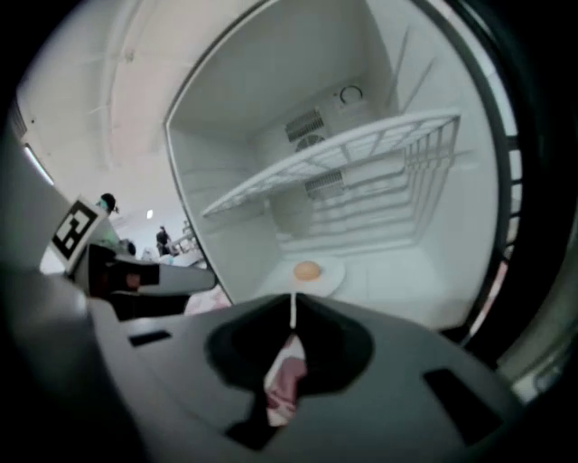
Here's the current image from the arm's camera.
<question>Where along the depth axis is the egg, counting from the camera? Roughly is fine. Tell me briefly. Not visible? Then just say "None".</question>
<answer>Close to 27 cm.</answer>
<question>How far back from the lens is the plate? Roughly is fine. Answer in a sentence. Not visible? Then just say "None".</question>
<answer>It's about 26 cm away.</answer>
